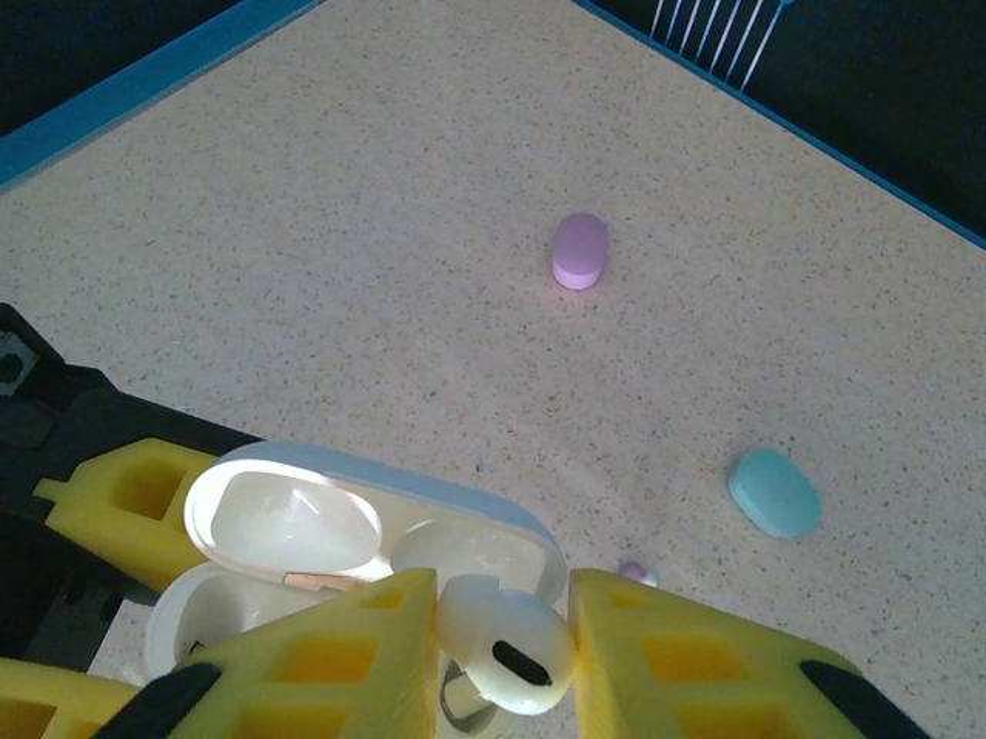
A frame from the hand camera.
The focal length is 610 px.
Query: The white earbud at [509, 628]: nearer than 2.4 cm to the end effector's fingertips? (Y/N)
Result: Y.
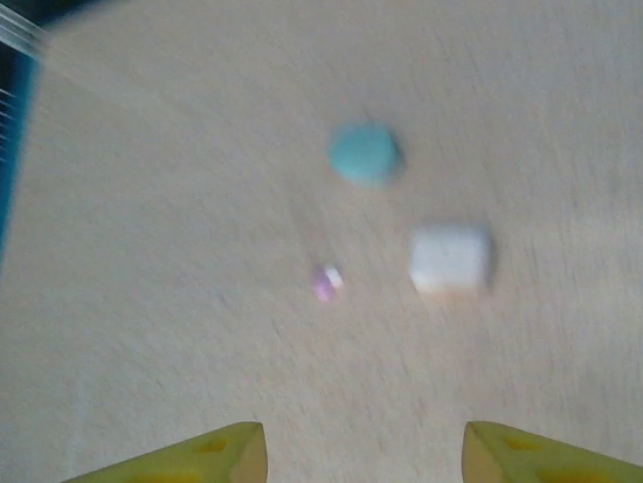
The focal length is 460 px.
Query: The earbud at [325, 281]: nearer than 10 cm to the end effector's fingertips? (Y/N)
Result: N.
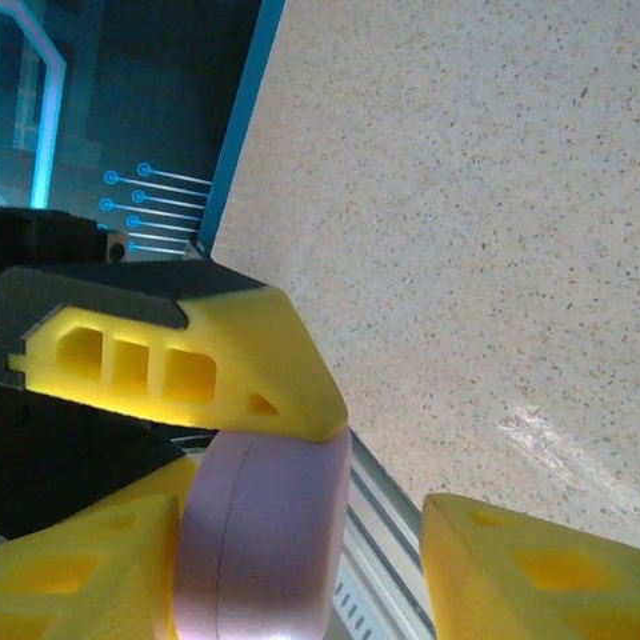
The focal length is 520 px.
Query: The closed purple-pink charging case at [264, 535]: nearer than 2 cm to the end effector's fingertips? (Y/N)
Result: Y.
